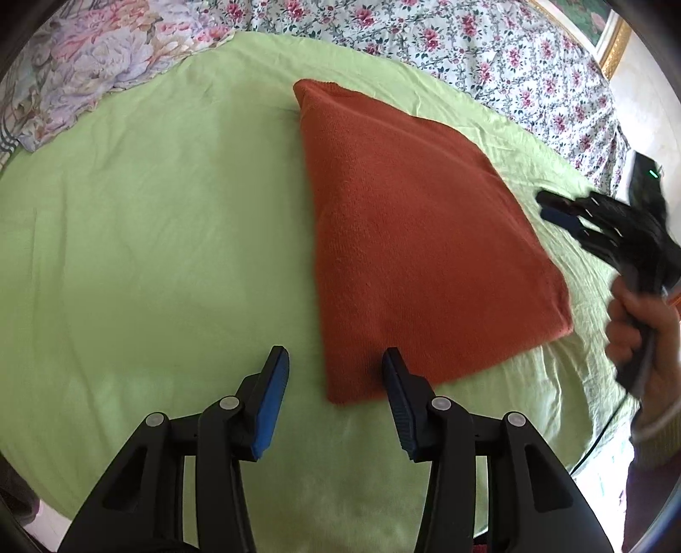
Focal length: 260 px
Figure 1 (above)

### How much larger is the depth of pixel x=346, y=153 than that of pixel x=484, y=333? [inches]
1.0 inches

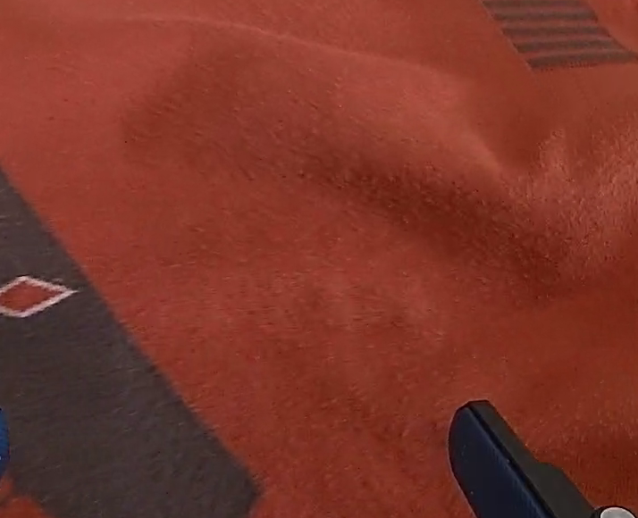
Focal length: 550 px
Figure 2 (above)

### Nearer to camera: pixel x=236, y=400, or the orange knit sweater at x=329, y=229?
Pixel x=236, y=400

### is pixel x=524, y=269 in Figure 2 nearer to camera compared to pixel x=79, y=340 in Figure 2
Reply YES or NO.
NO

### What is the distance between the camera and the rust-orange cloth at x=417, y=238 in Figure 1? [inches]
5.9 inches

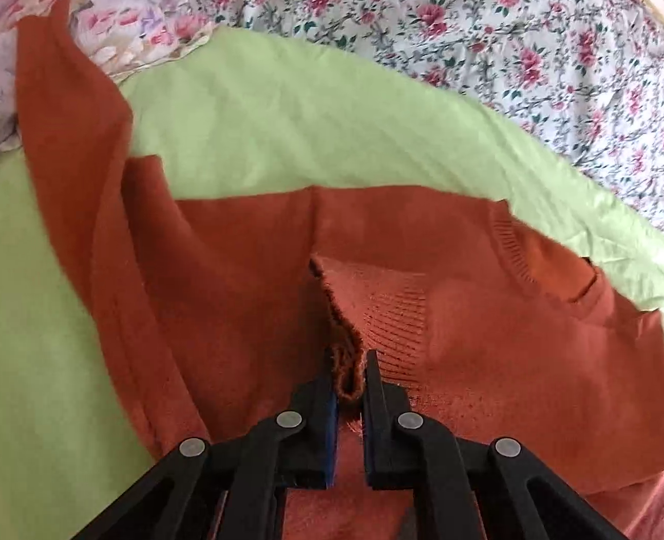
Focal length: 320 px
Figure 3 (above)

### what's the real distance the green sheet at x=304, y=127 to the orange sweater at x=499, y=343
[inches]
8.9 inches

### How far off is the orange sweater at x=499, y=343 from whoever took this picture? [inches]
6.7 inches

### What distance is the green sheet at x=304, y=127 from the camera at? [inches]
10.0 inches

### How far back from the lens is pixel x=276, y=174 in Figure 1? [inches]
7.7 inches

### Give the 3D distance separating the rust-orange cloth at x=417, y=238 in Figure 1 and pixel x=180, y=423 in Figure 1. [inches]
5.9 inches

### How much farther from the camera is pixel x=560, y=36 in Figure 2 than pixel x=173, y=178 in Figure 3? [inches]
3.1 inches

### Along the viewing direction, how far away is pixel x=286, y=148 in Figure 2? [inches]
7.8 inches

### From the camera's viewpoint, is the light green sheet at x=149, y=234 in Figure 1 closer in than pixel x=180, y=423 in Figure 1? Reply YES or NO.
NO

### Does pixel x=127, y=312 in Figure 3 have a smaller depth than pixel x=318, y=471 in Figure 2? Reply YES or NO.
YES

